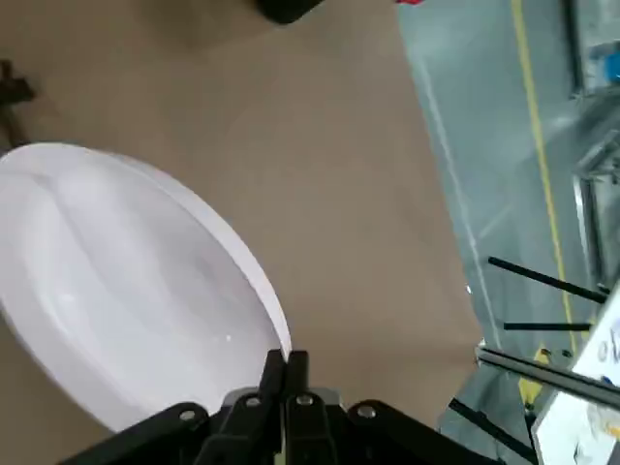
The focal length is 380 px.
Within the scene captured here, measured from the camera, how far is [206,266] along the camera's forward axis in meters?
0.159

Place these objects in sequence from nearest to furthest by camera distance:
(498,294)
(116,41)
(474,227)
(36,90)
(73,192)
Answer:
(73,192)
(36,90)
(116,41)
(474,227)
(498,294)

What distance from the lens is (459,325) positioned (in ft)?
3.091

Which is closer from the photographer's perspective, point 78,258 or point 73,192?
point 73,192

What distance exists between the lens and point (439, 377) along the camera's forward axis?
2.969 ft

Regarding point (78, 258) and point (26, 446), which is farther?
point (26, 446)

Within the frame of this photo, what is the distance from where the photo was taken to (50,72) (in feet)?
1.413

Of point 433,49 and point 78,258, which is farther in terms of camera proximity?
point 433,49

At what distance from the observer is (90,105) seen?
45.5 cm

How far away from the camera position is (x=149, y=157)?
498 millimetres

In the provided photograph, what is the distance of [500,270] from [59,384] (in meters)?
2.715

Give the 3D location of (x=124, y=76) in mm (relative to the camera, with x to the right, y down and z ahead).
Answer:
(-238, -202, 475)

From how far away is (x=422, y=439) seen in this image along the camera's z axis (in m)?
0.090

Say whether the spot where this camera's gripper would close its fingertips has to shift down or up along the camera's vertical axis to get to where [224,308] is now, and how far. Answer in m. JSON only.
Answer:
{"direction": "up", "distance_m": 0.021}

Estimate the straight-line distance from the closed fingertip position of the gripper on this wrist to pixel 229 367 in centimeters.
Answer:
4.3

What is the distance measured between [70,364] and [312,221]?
49.3cm

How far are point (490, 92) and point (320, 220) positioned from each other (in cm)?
216.2

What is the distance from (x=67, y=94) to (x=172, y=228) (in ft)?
1.327

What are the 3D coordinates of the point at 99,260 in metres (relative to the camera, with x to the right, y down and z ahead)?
(-0.102, 0.013, 0.180)

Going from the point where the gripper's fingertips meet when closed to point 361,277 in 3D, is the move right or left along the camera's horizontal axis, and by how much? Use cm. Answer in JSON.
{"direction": "right", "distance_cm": 10.8}

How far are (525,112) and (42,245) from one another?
3.018 m

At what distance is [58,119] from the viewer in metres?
0.437

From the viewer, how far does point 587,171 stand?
3.154 meters

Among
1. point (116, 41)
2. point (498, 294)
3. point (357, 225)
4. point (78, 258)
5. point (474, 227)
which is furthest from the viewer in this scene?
point (498, 294)

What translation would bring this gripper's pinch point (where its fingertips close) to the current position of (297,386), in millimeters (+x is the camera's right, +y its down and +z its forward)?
(4, -6, -36)

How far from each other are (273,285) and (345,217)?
190 millimetres

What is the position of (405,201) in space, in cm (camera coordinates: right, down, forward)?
(20.0, -6.8, 79.7)
